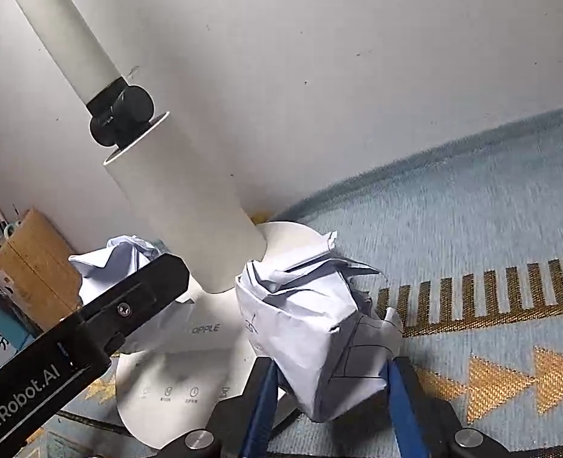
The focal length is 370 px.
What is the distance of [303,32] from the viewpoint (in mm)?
239

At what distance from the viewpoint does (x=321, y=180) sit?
1.019ft

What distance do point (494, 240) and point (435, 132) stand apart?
0.123 meters

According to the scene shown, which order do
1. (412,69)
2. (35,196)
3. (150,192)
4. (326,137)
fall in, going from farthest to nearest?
(35,196), (326,137), (412,69), (150,192)

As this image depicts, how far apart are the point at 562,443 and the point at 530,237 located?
10.2 centimetres

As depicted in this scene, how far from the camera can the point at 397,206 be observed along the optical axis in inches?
8.78

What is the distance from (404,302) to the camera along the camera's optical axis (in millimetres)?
164

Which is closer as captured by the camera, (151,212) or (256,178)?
(151,212)

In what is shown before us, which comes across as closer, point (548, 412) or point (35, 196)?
point (548, 412)

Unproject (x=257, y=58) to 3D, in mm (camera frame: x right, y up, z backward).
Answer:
(-20, 128, -260)

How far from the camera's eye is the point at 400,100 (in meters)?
0.253

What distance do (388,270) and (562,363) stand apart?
10.0 cm

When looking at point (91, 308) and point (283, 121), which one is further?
point (283, 121)

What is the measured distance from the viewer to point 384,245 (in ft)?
0.659

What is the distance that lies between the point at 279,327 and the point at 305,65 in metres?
0.207

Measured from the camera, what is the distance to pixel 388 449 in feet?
0.376

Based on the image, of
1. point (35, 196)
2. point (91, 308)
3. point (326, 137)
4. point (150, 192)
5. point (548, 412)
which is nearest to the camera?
point (548, 412)

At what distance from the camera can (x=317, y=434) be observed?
0.441 ft

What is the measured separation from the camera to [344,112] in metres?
0.271

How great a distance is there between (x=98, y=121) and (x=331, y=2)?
0.543ft

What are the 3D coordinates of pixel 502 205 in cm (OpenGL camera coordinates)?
(11.9, 1.6, -17.7)

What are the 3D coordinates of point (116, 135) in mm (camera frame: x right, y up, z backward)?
(-92, 53, -189)

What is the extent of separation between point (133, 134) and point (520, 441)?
0.227 m
